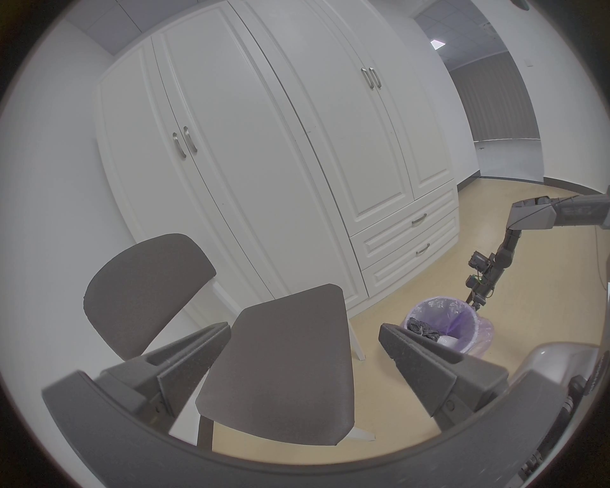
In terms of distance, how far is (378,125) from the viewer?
22.11 inches

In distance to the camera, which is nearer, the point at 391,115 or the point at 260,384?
the point at 260,384

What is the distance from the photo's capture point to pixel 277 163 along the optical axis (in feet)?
1.764

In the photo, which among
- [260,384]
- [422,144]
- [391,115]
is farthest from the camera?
[422,144]

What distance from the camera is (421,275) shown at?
850 mm

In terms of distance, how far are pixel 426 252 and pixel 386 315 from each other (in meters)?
0.431

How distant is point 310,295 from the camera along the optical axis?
46.7 cm

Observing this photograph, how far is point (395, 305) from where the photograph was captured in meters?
0.773

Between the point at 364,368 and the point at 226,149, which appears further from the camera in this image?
the point at 364,368

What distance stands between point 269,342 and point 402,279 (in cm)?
79.3

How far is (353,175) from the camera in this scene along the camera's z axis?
60.7 centimetres

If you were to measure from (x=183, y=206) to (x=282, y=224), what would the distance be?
372mm

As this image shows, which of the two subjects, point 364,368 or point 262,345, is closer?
point 262,345

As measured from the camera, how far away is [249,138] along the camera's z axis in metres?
0.491

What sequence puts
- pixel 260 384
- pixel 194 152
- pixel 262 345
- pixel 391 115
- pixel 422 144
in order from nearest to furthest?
pixel 260 384 < pixel 262 345 < pixel 194 152 < pixel 391 115 < pixel 422 144

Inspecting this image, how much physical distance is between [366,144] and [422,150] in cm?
34.0

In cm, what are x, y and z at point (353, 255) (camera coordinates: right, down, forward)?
(21.5, 4.6, 71.0)

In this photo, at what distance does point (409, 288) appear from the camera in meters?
0.819

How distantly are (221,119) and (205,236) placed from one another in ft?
1.396

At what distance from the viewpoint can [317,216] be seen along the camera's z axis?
24.61 inches

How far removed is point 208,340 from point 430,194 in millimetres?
1007

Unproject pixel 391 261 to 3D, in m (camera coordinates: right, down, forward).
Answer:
(0.439, 0.084, 0.770)

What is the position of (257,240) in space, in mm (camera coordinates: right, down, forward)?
(-173, -16, 604)
